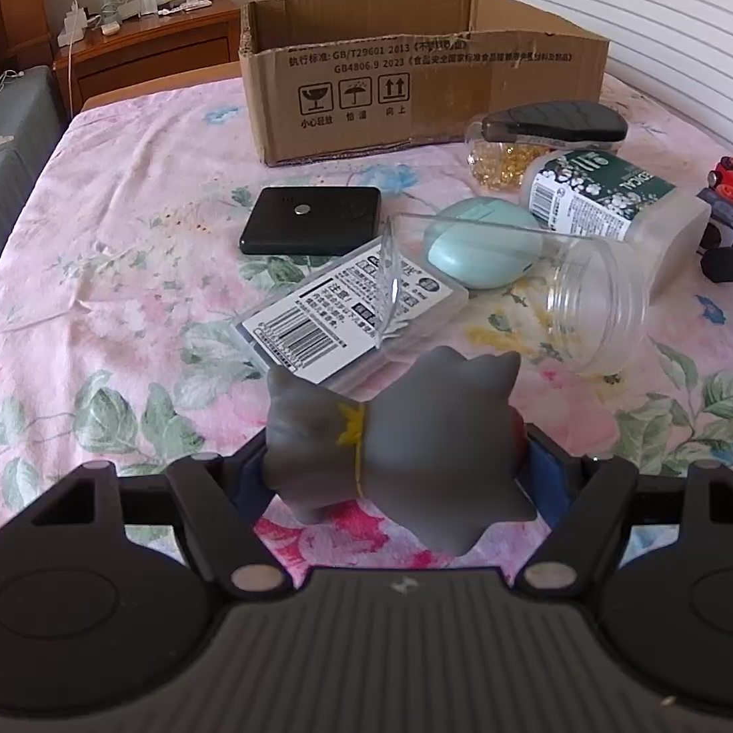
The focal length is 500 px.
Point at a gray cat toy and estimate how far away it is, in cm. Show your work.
Position in the image: (433, 451)
Edges: (263, 469), (526, 443)
Size in pixels = √((526 - 263)² + (469 - 443)²) = 264 px
True size ≈ 6.7 cm
Depth = focal length × true size / size in pixels = 500 × 6.7 / 264 = 12.7 cm
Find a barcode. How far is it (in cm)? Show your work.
Position in the image: (296, 333)
Edges: (279, 352), (316, 323)
Size in pixels = √((316 - 279)² + (352 - 323)²) = 47 px
True size ≈ 1.8 cm
Depth = focal length × true size / size in pixels = 500 × 1.8 / 47 = 19.1 cm
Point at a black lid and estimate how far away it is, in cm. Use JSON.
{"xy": [555, 120], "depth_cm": 23.4}
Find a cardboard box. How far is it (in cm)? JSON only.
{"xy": [348, 72], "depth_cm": 26.6}
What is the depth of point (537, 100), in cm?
31.6
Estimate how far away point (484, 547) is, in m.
0.141
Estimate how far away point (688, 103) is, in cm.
49.5
